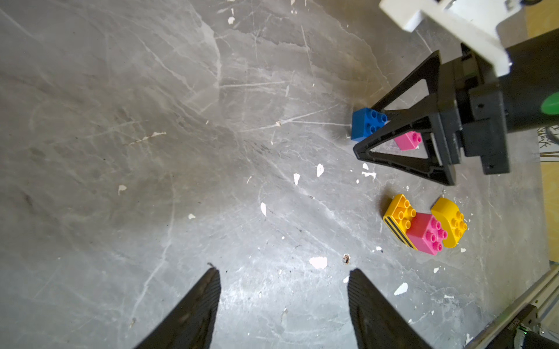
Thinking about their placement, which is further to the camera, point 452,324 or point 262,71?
point 452,324

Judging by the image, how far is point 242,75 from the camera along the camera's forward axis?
0.576ft

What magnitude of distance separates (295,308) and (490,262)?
0.40 meters

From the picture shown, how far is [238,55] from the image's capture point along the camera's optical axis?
175 millimetres

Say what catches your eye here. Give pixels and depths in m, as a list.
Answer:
- blue brick (367,122): 0.207 m

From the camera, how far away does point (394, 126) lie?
0.16 metres

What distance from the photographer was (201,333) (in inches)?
3.10

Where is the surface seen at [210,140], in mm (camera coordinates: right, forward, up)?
(-58, 162, 22)

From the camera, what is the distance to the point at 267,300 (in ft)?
0.57

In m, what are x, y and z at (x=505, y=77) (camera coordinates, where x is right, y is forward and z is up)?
(0.146, 0.126, 0.056)

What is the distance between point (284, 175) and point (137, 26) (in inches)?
6.20

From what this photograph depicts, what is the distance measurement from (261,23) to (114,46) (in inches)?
4.75

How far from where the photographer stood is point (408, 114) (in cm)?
15.0

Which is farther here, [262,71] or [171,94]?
[262,71]

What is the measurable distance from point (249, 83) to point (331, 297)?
216 millimetres

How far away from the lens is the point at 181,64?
15.5cm

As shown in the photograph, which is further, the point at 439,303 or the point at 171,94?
the point at 439,303

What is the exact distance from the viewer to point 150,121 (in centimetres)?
14.5
